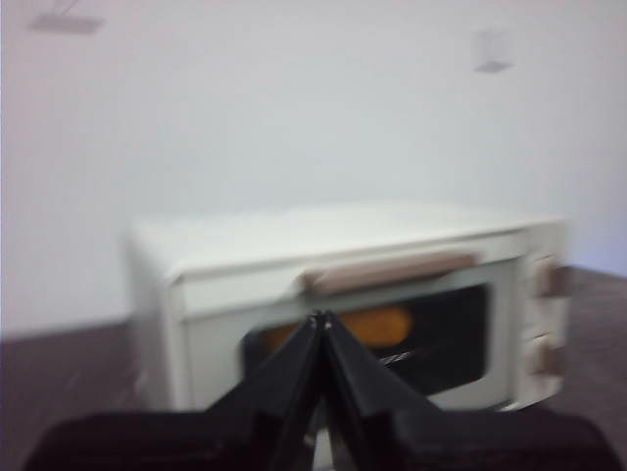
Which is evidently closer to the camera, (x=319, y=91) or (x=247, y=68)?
(x=247, y=68)

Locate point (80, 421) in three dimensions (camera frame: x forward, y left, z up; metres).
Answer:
(0.057, 0.031, -0.024)

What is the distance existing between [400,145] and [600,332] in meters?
0.464

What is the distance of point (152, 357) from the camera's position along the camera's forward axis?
31.2cm

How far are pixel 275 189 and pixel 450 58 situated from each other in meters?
0.451

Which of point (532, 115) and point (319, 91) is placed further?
point (532, 115)

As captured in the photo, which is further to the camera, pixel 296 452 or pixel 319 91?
pixel 319 91

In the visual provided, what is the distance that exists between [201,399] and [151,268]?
85 millimetres

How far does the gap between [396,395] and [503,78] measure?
1028 mm

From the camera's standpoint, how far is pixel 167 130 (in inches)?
27.32

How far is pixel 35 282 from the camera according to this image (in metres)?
0.655

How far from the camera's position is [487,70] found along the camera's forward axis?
3.097ft

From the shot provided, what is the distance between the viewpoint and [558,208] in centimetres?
110.4

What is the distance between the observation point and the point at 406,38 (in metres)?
0.846

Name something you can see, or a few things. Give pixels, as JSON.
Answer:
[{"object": "oven", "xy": [343, 295]}]

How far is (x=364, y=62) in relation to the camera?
81.6 centimetres

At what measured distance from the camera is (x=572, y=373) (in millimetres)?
545

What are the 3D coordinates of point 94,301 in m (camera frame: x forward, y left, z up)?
(0.694, 0.351, -0.102)
